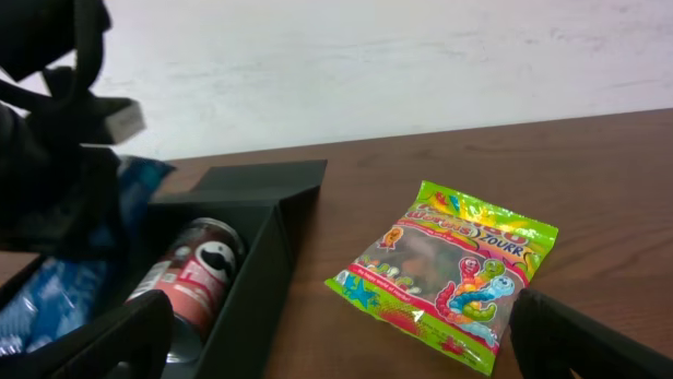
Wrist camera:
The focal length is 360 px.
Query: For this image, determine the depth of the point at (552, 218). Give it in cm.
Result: Around 36.9 cm
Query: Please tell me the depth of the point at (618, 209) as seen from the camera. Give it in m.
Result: Around 0.368 m
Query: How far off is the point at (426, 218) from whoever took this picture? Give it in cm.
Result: Around 35.4 cm
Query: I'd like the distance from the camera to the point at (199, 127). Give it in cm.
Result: Around 61.9 cm
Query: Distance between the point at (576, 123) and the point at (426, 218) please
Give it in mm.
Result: Around 378 mm
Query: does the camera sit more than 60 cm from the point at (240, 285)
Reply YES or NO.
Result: NO
